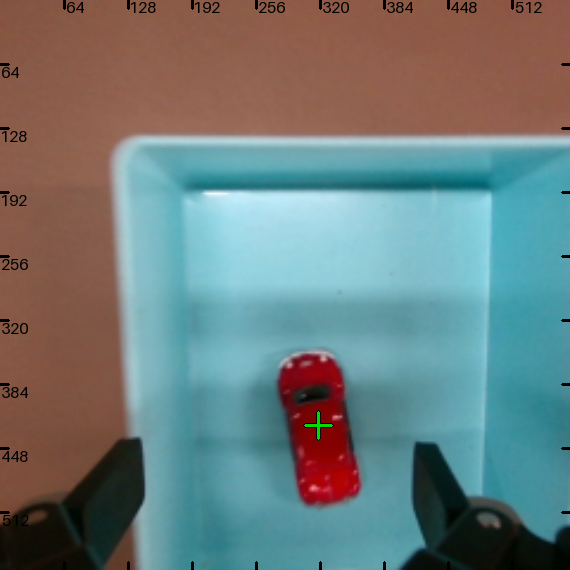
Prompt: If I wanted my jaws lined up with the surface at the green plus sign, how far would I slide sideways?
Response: Looks like 0.015 m right.

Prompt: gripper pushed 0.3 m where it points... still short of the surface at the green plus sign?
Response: Nope.

